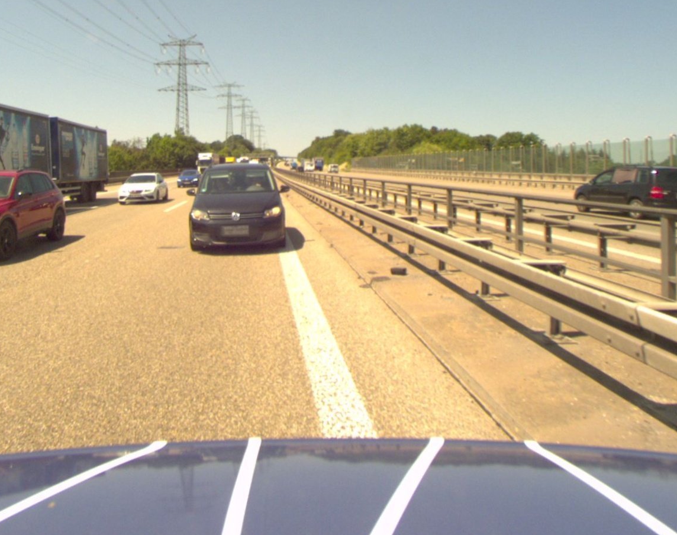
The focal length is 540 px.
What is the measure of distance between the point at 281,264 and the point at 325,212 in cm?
833

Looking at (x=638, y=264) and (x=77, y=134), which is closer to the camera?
(x=638, y=264)

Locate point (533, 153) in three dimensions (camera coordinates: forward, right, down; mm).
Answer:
(49155, 16430, -10155)

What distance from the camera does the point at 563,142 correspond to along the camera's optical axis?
45.2 metres

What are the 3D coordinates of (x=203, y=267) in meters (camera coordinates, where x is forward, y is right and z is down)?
(8.95, -2.34, 0.00)

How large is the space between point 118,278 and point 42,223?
3705 millimetres

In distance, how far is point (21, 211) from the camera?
934 centimetres

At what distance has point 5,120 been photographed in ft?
52.9

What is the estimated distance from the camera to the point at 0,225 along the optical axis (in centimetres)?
851

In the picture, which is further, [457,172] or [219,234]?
[457,172]

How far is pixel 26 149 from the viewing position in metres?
17.8

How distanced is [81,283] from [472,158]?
196ft

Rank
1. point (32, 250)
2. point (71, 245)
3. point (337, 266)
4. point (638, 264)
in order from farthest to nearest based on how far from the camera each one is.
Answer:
point (71, 245) → point (32, 250) → point (638, 264) → point (337, 266)

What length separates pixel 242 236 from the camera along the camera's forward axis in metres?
9.09

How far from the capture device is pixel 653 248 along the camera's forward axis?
23.6 ft

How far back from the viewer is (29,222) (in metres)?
9.57

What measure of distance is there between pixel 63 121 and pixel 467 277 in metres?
21.6

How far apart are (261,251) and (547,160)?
142 ft

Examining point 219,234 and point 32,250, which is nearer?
point 219,234

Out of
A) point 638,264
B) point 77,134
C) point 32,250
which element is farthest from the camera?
point 77,134

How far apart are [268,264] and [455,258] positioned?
13.9ft

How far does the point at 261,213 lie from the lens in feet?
32.0

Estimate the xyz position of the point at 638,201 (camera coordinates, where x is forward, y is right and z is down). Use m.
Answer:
(17.66, 8.74, -2.13)
